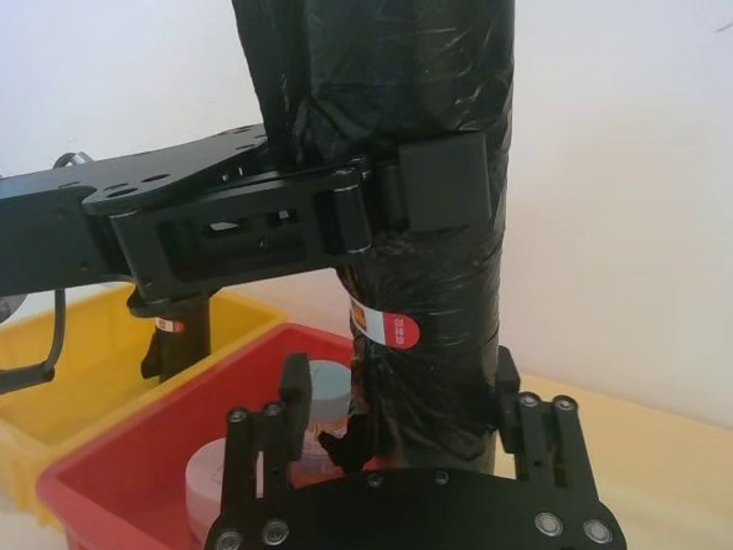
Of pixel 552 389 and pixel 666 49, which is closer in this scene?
pixel 666 49

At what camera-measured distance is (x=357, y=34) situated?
0.088 m

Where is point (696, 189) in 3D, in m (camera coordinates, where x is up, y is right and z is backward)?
(0.056, 0.217, -0.313)

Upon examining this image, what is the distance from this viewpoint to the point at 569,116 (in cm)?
33.8

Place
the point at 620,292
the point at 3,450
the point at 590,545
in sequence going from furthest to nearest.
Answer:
the point at 620,292 → the point at 3,450 → the point at 590,545

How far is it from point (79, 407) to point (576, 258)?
42.9 centimetres

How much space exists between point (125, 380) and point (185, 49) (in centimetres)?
32.9

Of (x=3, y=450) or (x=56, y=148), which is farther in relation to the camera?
(x=56, y=148)

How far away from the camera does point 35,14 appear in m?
0.578

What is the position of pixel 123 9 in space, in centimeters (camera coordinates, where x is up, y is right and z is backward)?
(27.7, -25.3, -50.9)

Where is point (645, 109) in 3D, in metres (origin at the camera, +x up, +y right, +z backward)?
(0.109, 0.184, -0.315)

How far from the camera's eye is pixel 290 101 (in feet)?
0.325

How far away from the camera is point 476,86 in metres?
0.093

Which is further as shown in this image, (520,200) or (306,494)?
(520,200)

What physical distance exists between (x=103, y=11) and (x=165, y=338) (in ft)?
1.204

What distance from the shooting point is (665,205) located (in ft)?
1.064

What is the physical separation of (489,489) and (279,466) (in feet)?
0.182

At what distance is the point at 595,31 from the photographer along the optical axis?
1.036ft

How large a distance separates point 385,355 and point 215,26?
1.464 feet

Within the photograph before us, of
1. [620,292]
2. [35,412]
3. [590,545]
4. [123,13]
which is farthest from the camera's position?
[123,13]

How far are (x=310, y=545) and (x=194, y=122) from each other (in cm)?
49.1

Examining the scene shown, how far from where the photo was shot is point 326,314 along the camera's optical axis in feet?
1.624

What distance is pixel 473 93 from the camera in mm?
93
